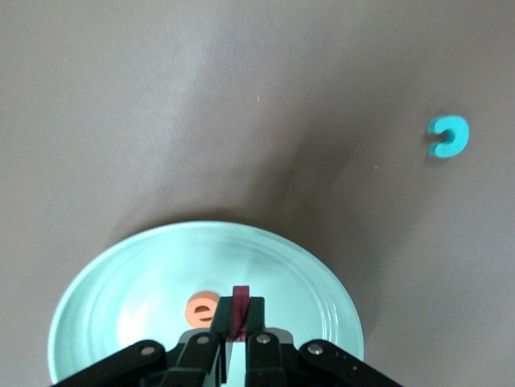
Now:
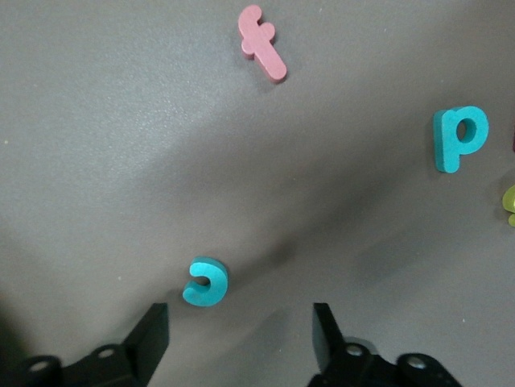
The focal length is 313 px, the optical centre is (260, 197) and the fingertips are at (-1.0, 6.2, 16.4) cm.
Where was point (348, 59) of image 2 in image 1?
out of view
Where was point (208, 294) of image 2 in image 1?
[454, 145]
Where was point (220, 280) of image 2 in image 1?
[462, 129]
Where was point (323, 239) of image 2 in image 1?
out of view
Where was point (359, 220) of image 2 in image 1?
out of view
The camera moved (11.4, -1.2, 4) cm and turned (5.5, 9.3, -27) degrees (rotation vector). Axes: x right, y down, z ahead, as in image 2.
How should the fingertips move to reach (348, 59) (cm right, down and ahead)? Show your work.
Same point in image 1: out of view, so can't triangulate
Depth ≈ 15.1 cm
Right of the camera = (x − centre x) × depth / focal length = (348 − 260) × 15.1 / 313 = 4.2 cm
Down from the camera = (y − centre y) × depth / focal length = (59 − 197) × 15.1 / 313 = -6.7 cm
From the fingertips = (right, down, depth) − fingertips = (4.2, -6.7, 15.1) − (-1.0, 6.2, 16.4) = (5.2, -12.9, -1.3) cm
Between the fingers? no
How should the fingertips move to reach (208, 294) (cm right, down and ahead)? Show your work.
Same point in image 1: (454, 145)
Lens distortion: small
With the camera's turn undone = (454, 145) rotated by (-5.5, -9.3, 27) degrees = (387, 252)
Shift in x = 387 − 208 = 179 px
Pixels from centre = 387 − 260 = 127 px
Depth = (focal length × move right − pixels from centre × move ahead) / shift = (313 × 11.4 − 127 × 4) / 179 = (3568.2 − 508) / 179 = 3060.2 / 179 = 17.1 cm
Right of the camera = (x − centre x) × depth / focal length = (208 − 260) × 17.1 / 313 = -2.8 cm
Down from the camera = (y − centre y) × depth / focal length = (294 − 197) × 17.1 / 313 = 5.3 cm
From the fingertips = (right, down, depth) − fingertips = (-2.8, 5.3, 17.1) − (-1.0, 6.2, 16.4) = (-1.8, -0.9, 0.7) cm
Between the fingers? maybe
